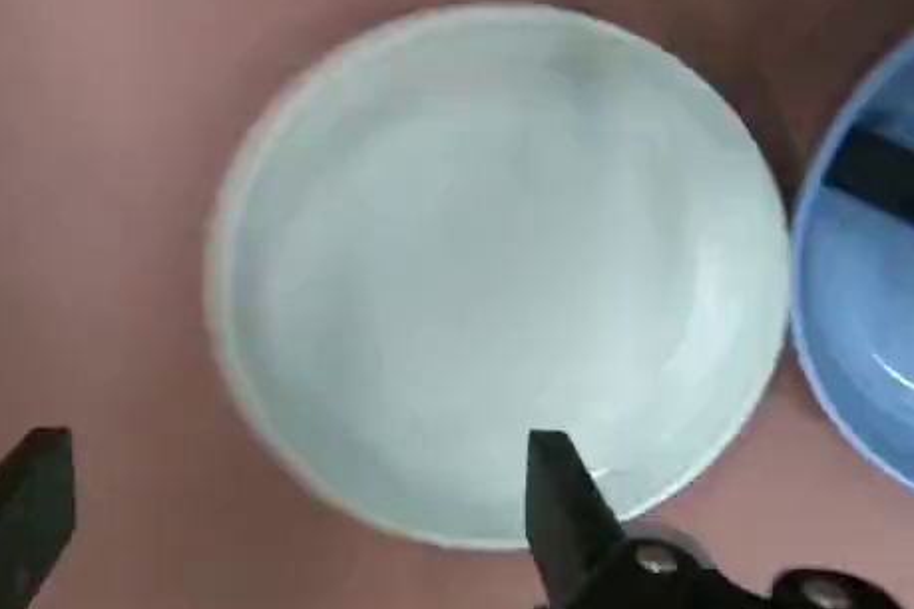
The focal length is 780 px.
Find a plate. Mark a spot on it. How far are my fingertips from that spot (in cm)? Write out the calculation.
Where the fingertips would meet: at (305, 440), depth: about 15.6 cm
Plate: at (498, 223), depth: about 29.7 cm
Forward = object depth - fingertip depth = 29.7 - 15.6 = 14.1 cm
Right of the fingertips: about 6.7 cm
Down from the fingertips: about -3.8 cm
Total distance = sqrt(forward^2 + right^2 + down^2) = sqrt(14.1^2 + 6.7^2 + (-3.8)^2) = 16.1 cm
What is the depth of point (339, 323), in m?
0.309
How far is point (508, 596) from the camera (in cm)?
33.5
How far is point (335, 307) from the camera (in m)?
0.308
